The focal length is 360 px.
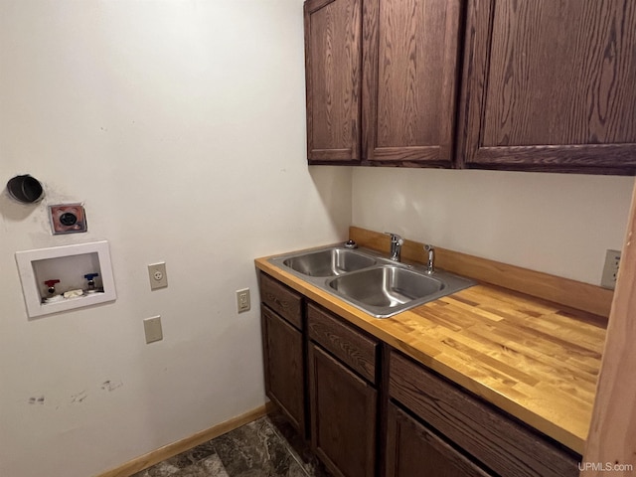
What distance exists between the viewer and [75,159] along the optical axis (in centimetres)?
134

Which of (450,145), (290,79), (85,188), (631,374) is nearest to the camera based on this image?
(631,374)

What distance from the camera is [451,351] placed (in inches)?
37.8

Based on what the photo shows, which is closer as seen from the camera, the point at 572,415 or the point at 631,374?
the point at 631,374

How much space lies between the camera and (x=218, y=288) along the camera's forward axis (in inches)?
69.4

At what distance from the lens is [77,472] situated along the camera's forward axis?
5.12ft

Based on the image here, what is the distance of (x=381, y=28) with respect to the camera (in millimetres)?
1342

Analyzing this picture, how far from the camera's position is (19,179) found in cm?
125

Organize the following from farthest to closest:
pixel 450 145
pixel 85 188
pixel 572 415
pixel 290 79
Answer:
pixel 290 79 > pixel 85 188 > pixel 450 145 > pixel 572 415

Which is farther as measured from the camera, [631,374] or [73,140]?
[73,140]

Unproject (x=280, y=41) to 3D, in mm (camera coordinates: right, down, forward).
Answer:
(-177, -937, 1688)

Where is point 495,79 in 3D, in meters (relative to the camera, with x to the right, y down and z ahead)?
(0.51, -0.46, 1.02)

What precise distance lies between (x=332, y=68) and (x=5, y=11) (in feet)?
3.85

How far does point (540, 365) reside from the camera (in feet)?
2.95

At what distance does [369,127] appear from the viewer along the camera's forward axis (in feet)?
4.80

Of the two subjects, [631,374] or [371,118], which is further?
[371,118]

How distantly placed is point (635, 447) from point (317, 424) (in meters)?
1.27

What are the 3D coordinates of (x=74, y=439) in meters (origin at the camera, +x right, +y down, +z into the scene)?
(-1.05, 0.86, 1.52)

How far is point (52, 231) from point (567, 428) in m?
1.67

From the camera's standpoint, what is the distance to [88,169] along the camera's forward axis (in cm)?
137

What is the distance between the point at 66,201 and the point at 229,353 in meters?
1.02

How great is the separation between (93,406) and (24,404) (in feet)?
0.80

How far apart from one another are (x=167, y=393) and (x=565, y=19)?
2.03 metres
